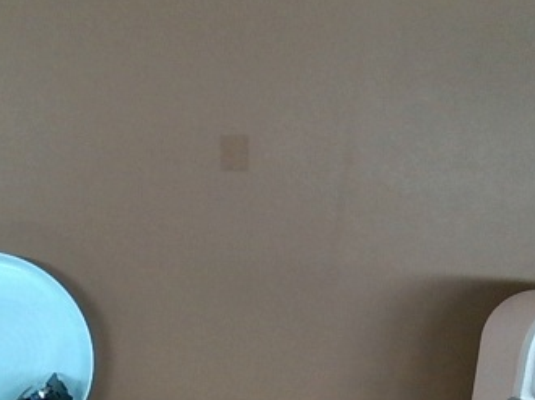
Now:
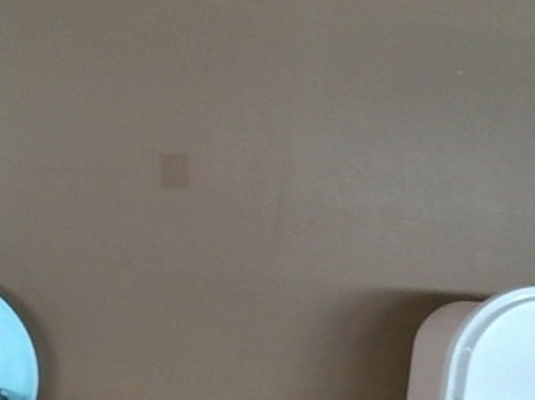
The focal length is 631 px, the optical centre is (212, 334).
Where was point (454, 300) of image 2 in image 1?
[527, 289]
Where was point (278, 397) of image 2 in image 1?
[337, 387]
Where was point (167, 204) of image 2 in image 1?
[227, 188]
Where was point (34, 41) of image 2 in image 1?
[94, 21]
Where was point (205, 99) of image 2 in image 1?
[267, 79]
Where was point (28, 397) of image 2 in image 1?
[84, 383]
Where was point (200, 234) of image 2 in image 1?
[259, 218]
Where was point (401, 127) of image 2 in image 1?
[473, 106]
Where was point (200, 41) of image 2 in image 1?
[262, 18]
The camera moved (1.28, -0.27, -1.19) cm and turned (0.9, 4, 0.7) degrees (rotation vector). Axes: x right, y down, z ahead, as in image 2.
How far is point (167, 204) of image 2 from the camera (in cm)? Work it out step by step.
Same point in image 1: (227, 188)
Lens distortion: small
Corrected for the turn = (227, 188) rotated by (-0.9, -4, -0.7) degrees = (181, 198)
Shift in x = 181 − 167 = 14 px
Pixels from centre = 181 − 212 = -31 px
Depth = (focal length × move right − pixels from centre × move ahead) ÷ shift = (631 × 1.28 − (-31) × (-1.19)) ÷ 14 = (807.68 − 36.89) ÷ 14 = 770.79 ÷ 14 = 55.1 cm
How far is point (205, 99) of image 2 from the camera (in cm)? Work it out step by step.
Same point in image 1: (267, 79)
Lens distortion: small
Corrected for the turn = (267, 79) rotated by (-0.9, -4, -0.7) degrees = (220, 91)
Shift in x = 220 − 205 = 15 px
Pixels from centre = 220 − 212 = 8 px
Depth = (focal length × move right − pixels from centre × move ahead) ÷ shift = (631 × 1.28 − 8 × (-1.19)) ÷ 15 = (807.68 − (-9.52)) ÷ 15 = 817.2 ÷ 15 = 54.5 cm
